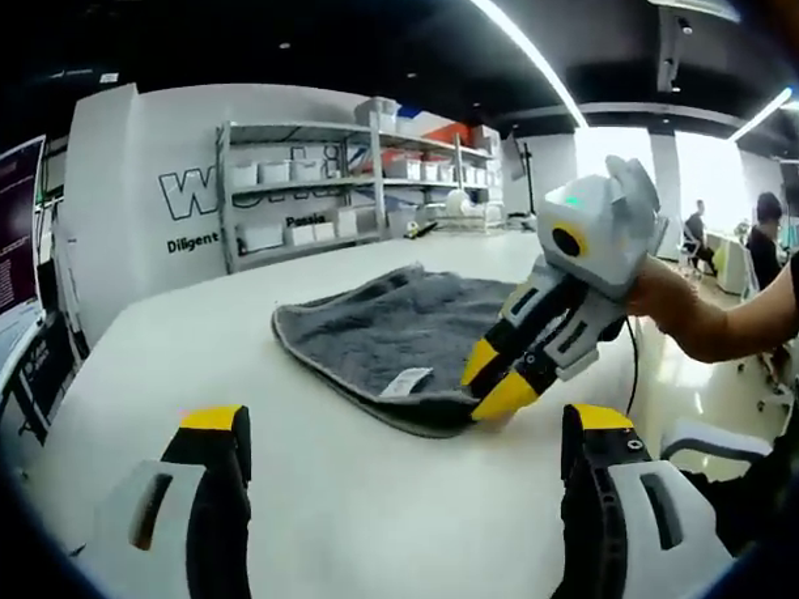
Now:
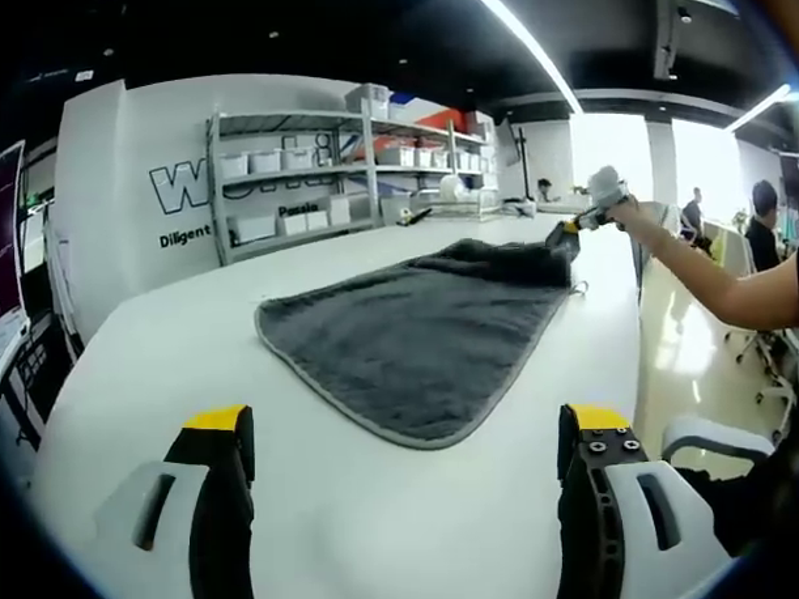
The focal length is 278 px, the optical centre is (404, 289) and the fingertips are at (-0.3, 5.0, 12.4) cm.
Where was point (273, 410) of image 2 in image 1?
[284, 412]
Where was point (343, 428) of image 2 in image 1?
[355, 429]
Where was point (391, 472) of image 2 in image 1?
[396, 475]
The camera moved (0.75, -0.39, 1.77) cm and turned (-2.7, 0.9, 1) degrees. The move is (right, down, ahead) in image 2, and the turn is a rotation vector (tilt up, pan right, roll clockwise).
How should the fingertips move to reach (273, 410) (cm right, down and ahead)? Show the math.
In image 1: (284, 412)
Lens distortion: too large to triangulate
Estimated depth ≈ 20.5 cm
Right of the camera ≈ -11.3 cm
Down from the camera ≈ 10.4 cm
From the fingertips = (right, down, depth) - fingertips = (-11.3, 10.4, 20.5) - (-0.3, 5.0, 12.4) = (-11.0, 5.4, 8.1) cm
Would the fingertips close on that exact spot? no
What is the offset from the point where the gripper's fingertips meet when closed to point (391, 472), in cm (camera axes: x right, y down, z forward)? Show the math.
In image 1: (396, 475)
Lens distortion: too large to triangulate
Estimated depth ≈ 14.7 cm
Right of the camera ≈ -0.8 cm
Down from the camera ≈ 11.5 cm
From the fingertips = (right, down, depth) - fingertips = (-0.8, 11.5, 14.7) - (-0.3, 5.0, 12.4) = (-0.5, 6.5, 2.3) cm
Would the fingertips close on that exact spot? no
